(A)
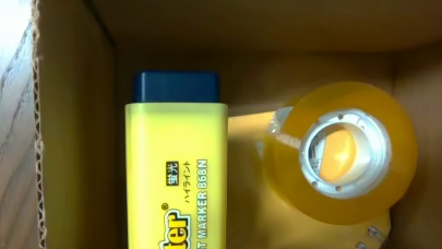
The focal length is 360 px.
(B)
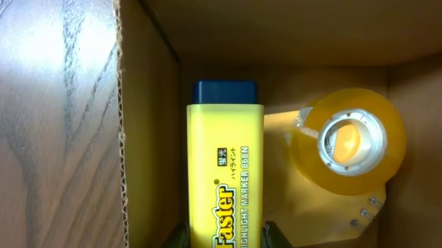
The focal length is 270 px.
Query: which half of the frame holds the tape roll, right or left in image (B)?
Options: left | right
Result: right
